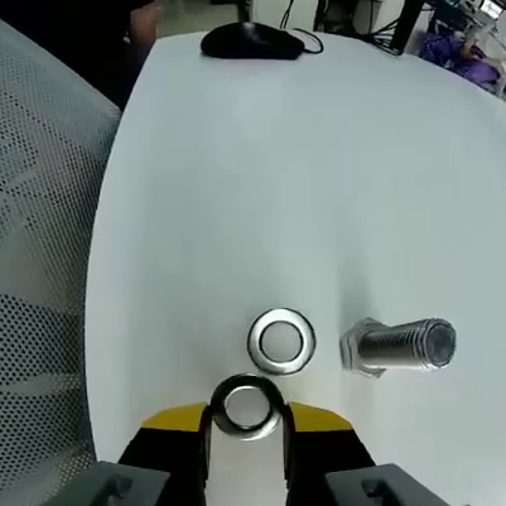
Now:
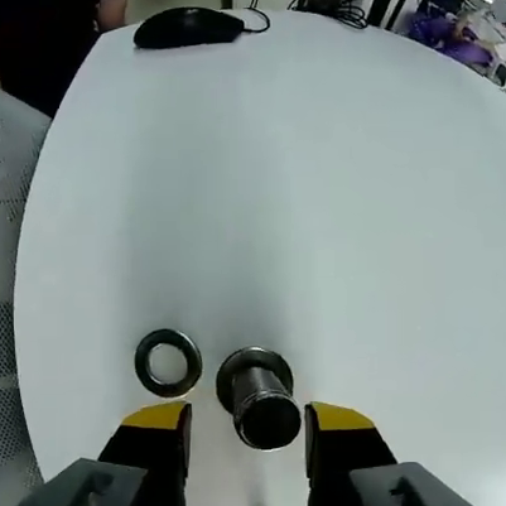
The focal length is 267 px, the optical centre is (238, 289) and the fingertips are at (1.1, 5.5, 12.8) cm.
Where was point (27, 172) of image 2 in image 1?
[94, 165]
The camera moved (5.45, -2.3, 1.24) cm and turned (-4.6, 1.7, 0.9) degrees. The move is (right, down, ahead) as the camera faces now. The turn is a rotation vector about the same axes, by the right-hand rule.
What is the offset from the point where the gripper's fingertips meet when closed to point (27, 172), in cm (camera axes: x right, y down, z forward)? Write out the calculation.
Same point in image 1: (94, 165)
Lens distortion: too large to triangulate
Depth ≈ 16.4 cm
Right of the camera ≈ -18.8 cm
Down from the camera ≈ -10.5 cm
Offset = (right, down, depth) − fingertips = (-18.8, -10.5, 16.4) − (1.1, 5.5, 12.8) = (-19.9, -16.0, 3.6) cm
If I closed now, would that point be between the fingertips? no
